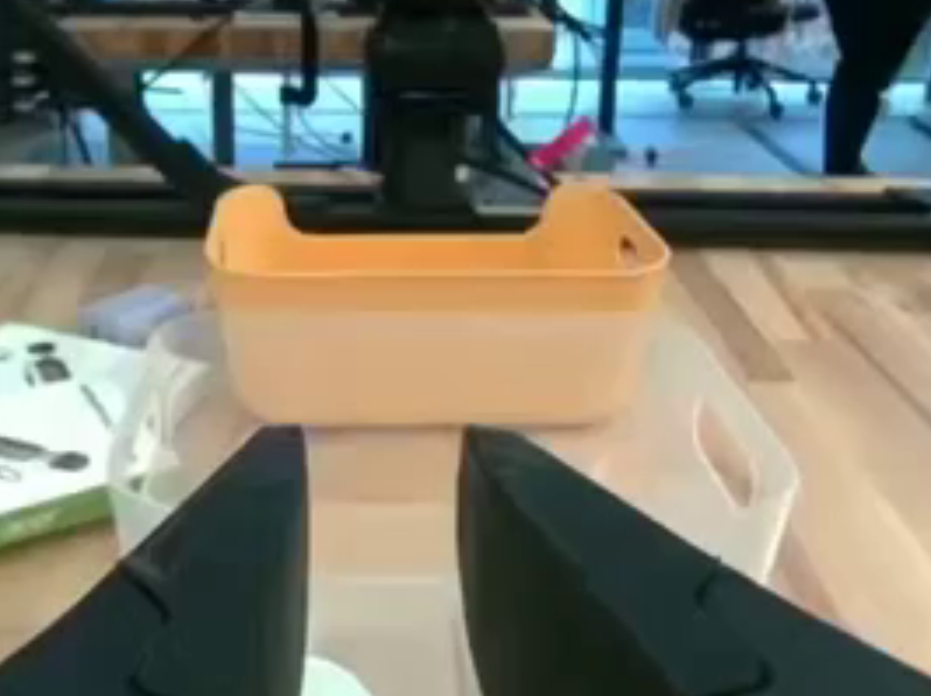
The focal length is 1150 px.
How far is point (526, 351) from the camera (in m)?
0.482
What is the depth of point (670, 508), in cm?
45.0
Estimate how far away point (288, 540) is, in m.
0.081
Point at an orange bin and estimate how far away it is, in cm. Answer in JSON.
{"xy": [390, 330], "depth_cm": 48.1}
